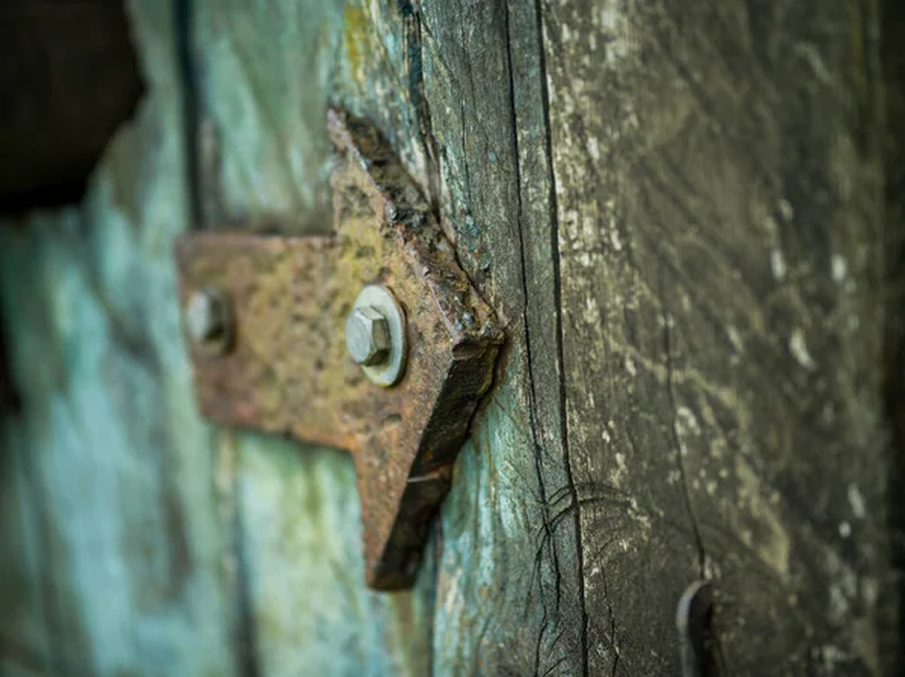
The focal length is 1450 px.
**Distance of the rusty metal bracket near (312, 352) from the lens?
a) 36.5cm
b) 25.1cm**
a)

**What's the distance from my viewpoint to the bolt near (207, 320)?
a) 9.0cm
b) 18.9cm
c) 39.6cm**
c)

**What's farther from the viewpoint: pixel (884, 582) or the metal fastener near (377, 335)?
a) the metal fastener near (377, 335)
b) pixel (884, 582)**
a)

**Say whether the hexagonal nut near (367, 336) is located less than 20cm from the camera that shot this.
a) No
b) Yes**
a)

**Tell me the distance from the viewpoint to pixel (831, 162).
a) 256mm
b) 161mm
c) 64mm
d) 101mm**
a)

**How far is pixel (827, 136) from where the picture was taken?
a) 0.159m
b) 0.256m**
b)

